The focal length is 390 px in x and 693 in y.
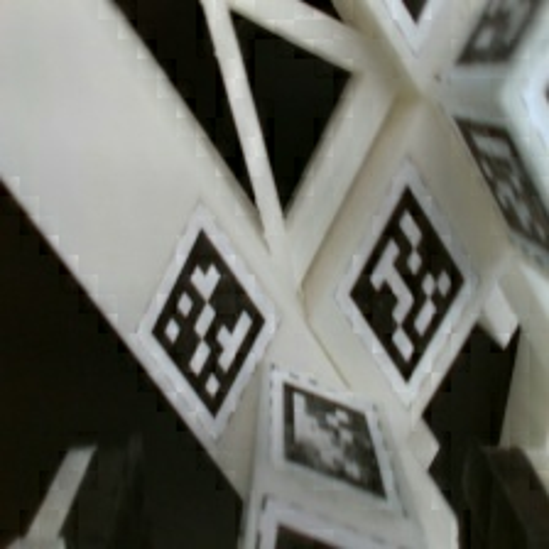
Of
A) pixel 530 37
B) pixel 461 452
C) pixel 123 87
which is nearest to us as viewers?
pixel 530 37

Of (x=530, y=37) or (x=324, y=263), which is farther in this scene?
(x=324, y=263)

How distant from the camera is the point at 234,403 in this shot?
0.325 feet

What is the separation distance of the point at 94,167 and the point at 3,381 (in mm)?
123

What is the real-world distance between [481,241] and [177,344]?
0.076m

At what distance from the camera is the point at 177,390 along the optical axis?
0.098 m

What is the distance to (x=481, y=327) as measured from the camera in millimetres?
186

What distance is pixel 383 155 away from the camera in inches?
3.72

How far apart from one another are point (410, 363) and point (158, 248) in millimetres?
65

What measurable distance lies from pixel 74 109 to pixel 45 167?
11 millimetres

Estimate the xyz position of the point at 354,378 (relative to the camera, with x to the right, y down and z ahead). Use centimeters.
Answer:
(1.9, 1.6, 9.9)

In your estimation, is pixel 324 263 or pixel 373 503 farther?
pixel 324 263

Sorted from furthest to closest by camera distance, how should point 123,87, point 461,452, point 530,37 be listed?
point 461,452 > point 123,87 > point 530,37

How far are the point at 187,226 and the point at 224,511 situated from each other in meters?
0.133

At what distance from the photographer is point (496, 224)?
93mm

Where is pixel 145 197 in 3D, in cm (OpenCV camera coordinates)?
(-3.1, -1.0, 9.1)

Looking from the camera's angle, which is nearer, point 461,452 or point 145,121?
point 145,121

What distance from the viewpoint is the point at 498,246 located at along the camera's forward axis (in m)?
0.094

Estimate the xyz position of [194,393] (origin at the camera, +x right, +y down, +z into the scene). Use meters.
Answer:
(-0.021, 0.018, 0.099)

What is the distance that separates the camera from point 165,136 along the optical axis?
0.089 meters

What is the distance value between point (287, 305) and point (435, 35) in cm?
4.8

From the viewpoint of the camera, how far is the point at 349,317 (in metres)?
0.097

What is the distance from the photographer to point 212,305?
0.095 meters
